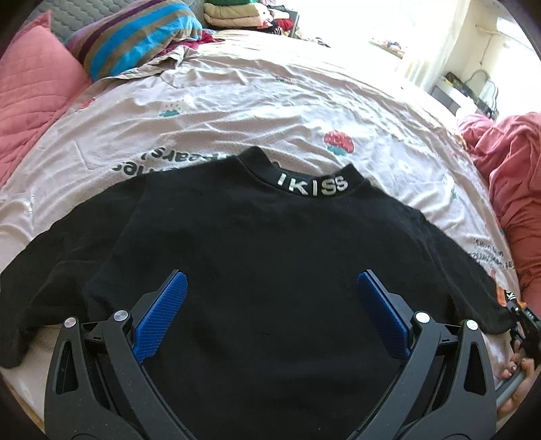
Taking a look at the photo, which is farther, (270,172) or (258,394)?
(270,172)

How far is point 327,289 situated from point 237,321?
83mm

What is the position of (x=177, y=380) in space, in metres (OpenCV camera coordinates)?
(-0.066, 0.117, 0.102)

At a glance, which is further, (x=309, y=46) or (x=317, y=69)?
(x=309, y=46)

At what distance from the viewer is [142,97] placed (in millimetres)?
300

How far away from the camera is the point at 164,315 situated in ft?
0.273

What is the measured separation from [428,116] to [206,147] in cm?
97.9

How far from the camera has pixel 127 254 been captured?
0.147 metres

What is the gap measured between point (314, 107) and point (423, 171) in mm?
264

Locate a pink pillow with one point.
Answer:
(34, 94)

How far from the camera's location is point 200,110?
30.2cm

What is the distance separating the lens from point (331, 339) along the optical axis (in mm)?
146

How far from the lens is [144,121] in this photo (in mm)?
263

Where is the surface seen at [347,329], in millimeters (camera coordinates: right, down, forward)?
(67, 98, 153)

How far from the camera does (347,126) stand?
1.201ft

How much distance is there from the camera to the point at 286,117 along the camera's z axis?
322 mm

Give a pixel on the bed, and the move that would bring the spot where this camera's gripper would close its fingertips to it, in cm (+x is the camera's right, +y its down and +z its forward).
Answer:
(256, 112), offset (-2.2, -20.9, 18.8)

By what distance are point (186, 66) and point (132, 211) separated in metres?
0.487

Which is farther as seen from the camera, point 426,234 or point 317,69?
point 317,69
